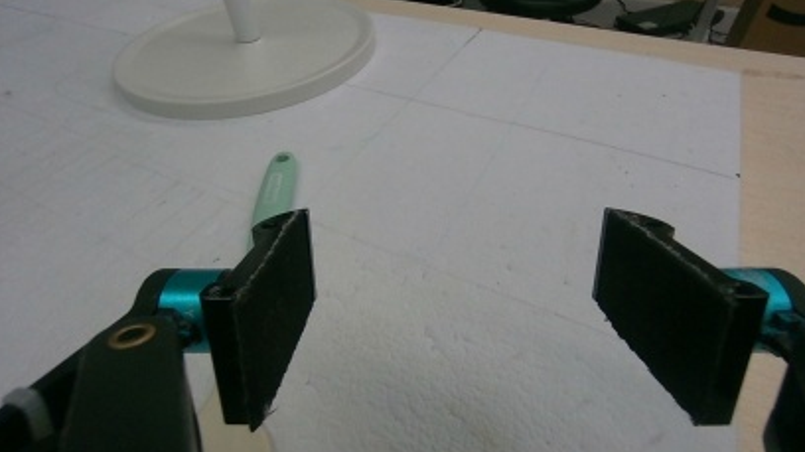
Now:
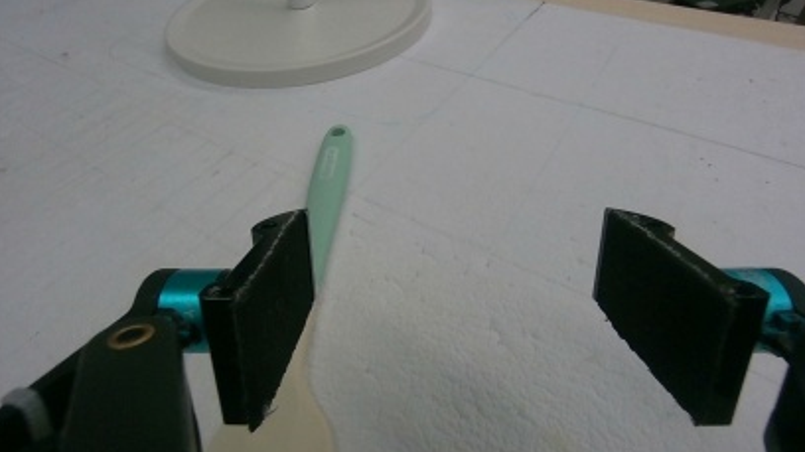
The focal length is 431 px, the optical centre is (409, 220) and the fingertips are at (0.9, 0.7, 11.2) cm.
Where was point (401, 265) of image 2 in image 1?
[342, 281]
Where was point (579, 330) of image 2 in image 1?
[506, 331]
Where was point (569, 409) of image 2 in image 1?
[496, 404]
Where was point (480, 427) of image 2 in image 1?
[413, 427]
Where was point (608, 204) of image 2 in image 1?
[537, 213]
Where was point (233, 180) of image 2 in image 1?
[180, 209]
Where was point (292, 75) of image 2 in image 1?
[239, 106]
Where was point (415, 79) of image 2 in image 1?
[358, 105]
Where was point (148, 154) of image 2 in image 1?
[94, 188]
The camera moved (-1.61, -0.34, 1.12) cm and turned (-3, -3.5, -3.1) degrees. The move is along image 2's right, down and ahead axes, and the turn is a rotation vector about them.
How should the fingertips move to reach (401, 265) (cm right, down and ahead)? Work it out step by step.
Match in image 1: (342, 281)
Lens distortion: small
Corrected for the turn = (342, 281) rotated by (3, 3.5, 3.1) degrees = (367, 255)
Shift in x = 367 - 401 = -34 px
Pixels from centre = 367 - 409 = -42 px
Depth = (focal length × move right - pixels from centre × move ahead) / shift = (431 × (-1.61) - (-42) × 1.12) / (-34) = (-693.91 - (-47.04)) / (-34) = -646.87 / (-34) = 19.0 cm
Right of the camera = (x - centre x) × depth / focal length = (401 - 409) × 19.0 / 431 = -0.4 cm
Down from the camera = (y - centre y) × depth / focal length = (265 - 220) × 19.0 / 431 = 2.0 cm
Offset = (right, down, depth) - fingertips = (-0.4, 2.0, 19.0) - (0.9, 0.7, 11.2) = (-1.3, 1.3, 7.8) cm
Between the fingers? no
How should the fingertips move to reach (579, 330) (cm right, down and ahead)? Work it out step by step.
Match in image 1: (506, 331)
Lens distortion: small
Corrected for the turn = (506, 331) rotated by (3, 3.5, 3.1) degrees = (527, 315)
Shift in x = 527 - 579 = -52 px
Pixels from centre = 527 - 409 = 118 px
Depth = (focal length × move right - pixels from centre × move ahead) / shift = (431 × (-1.61) - 118 × 1.12) / (-52) = (-693.91 - 132.16) / (-52) = -826.07 / (-52) = 15.9 cm
Right of the camera = (x - centre x) × depth / focal length = (579 - 409) × 15.9 / 431 = 6.3 cm
Down from the camera = (y - centre y) × depth / focal length = (330 - 220) × 15.9 / 431 = 4.1 cm
Offset = (right, down, depth) - fingertips = (6.3, 4.1, 15.9) - (0.9, 0.7, 11.2) = (5.4, 3.4, 4.7) cm
Between the fingers? no
